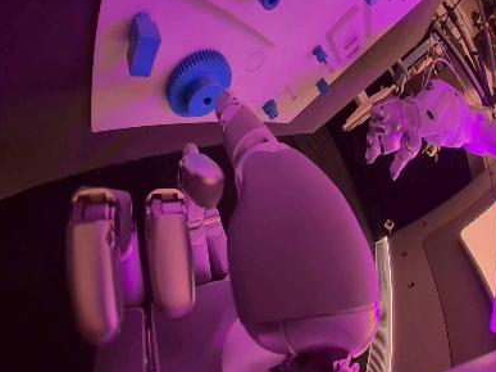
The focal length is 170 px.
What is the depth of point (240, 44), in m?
0.134
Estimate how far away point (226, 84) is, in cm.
15.0
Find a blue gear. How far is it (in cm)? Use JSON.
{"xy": [192, 89], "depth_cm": 12.8}
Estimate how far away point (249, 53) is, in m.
0.149
